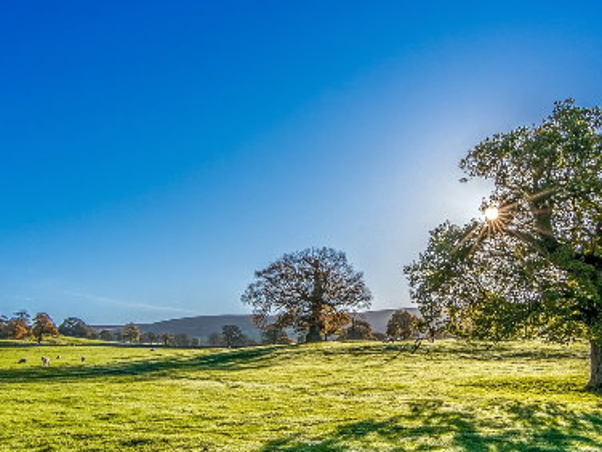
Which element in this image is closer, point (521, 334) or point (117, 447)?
point (117, 447)

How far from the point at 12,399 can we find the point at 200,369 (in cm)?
2055

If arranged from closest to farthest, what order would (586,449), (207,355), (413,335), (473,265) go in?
(586,449)
(473,265)
(413,335)
(207,355)

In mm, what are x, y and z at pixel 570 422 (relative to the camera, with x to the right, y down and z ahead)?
(9768, 7107, 18327)

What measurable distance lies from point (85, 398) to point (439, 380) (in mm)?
20390

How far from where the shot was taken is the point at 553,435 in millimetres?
16020

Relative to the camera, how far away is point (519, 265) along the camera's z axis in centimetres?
2774

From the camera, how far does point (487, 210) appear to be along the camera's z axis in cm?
2979

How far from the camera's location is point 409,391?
91.3 feet

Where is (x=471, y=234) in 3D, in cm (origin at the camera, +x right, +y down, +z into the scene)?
(972, 52, 2937)

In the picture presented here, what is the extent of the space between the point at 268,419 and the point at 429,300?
564 inches

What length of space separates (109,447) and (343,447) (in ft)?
19.6

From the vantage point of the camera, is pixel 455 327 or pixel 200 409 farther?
pixel 455 327

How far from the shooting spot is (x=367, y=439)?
15.3 m

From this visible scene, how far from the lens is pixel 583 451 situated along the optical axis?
44.9 ft

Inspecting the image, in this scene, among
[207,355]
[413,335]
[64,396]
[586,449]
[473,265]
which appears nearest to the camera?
[586,449]

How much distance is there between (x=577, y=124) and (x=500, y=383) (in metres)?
16.1

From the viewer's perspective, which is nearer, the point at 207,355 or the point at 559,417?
the point at 559,417

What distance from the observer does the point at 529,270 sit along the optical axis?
1055 inches

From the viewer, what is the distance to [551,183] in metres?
27.9

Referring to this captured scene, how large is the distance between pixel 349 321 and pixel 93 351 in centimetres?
3319

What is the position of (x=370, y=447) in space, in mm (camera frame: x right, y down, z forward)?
(1908, 5916, 14177)

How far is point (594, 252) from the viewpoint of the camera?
26310mm
